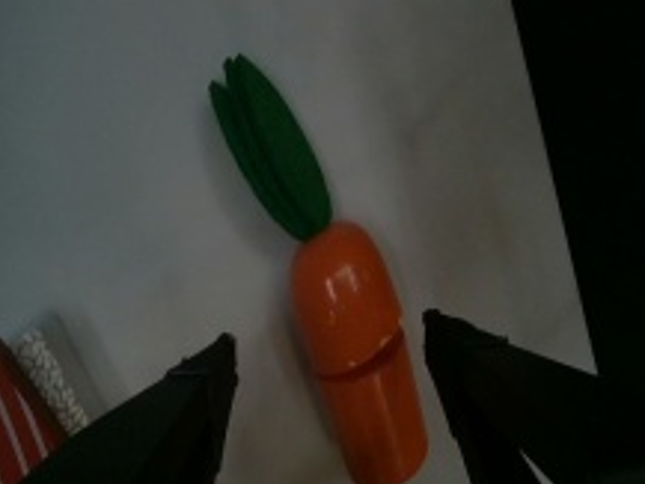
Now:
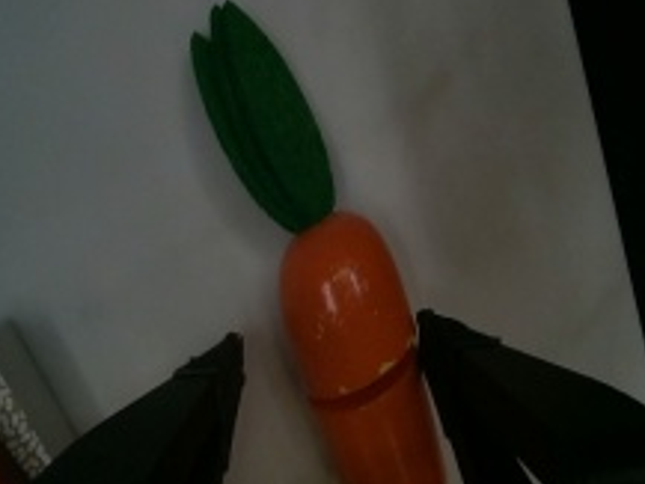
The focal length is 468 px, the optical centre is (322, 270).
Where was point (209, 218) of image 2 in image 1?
[226, 224]
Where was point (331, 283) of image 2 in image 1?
[333, 279]
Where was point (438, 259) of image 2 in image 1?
[421, 260]
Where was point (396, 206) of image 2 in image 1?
[386, 215]
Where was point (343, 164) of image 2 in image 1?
[340, 179]
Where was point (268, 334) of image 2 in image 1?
[276, 324]
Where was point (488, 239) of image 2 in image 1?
[464, 243]
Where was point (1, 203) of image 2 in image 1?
[49, 211]
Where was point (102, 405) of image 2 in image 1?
[129, 384]
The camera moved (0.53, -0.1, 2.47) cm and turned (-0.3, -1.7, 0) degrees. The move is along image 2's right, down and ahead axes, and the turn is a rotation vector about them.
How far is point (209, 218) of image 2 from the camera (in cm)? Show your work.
Match in image 1: (226, 224)
Lens distortion: small, but non-square pixels can throw off triangulation
Depth by eye: about 14.2 cm
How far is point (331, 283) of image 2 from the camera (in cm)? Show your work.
Match in image 1: (333, 279)
Lens distortion: small
With the camera's turn undone = (333, 279) rotated by (0.3, 1.7, 0) degrees = (347, 277)
Disparity in x = 347 - 331 = 16 px
Pixels from centre = 347 - 322 = 25 px
Depth = (focal length * move right - pixels from centre * move ahead) / disparity = (468 * 0.53 - 25 * 2.47) / 16 = (248.04 - 61.75) / 16 = 186.29 / 16 = 11.6 cm
